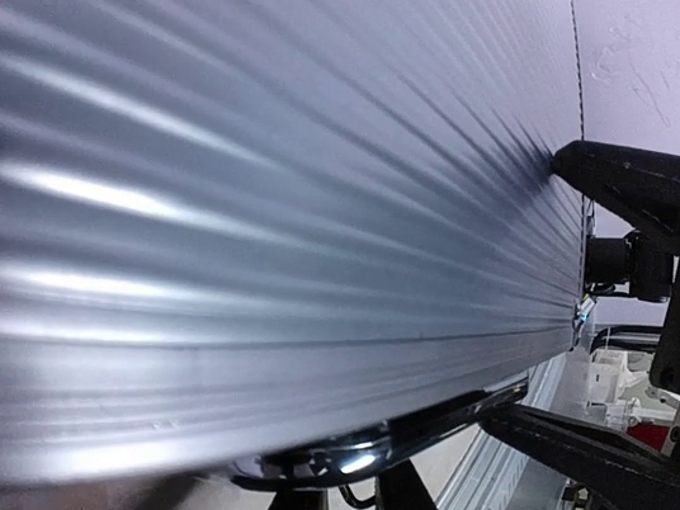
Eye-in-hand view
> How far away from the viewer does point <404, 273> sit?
3 inches
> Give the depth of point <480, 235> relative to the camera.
4 inches
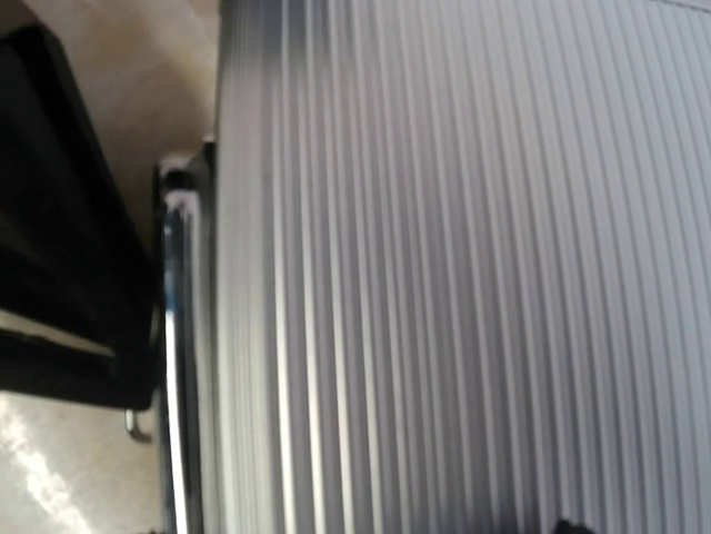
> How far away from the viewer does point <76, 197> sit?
3 inches
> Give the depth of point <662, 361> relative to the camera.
4 inches
